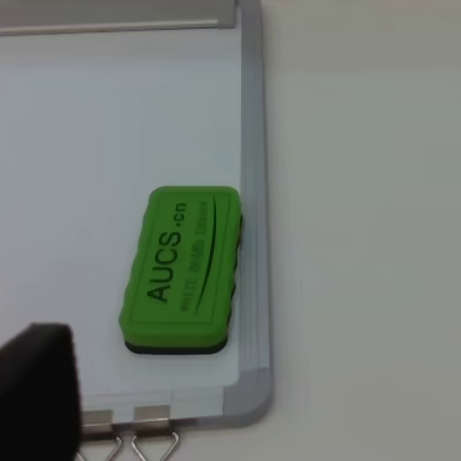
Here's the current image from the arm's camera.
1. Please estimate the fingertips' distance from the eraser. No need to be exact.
around 33 centimeters
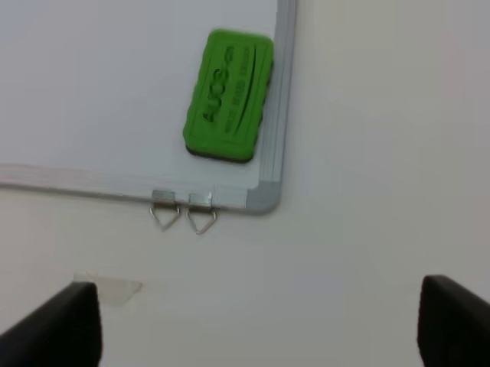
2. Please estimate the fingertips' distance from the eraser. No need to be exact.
around 28 centimeters
